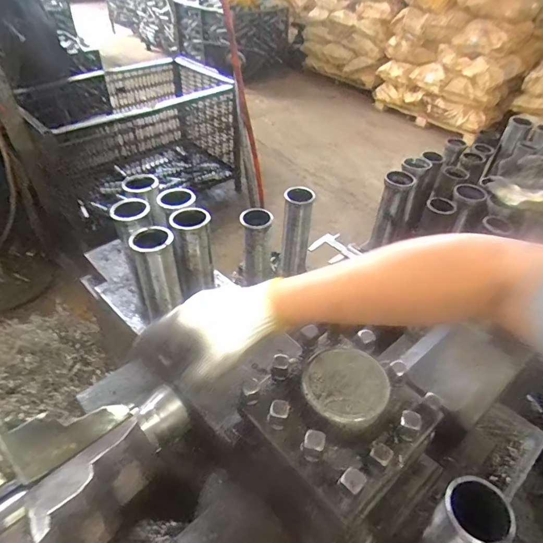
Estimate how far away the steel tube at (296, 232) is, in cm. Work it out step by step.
Opposite edges: (300, 186), (293, 275)
True span: about 16.3 cm
Span in pixels = sqrt((300 - 293)^2 + (275 - 186)^2) = 89 px
Focal length: about 410 px
Depth = focal length * true span / span in pixels = 410 * 16.3 / 89 = 75.1 cm
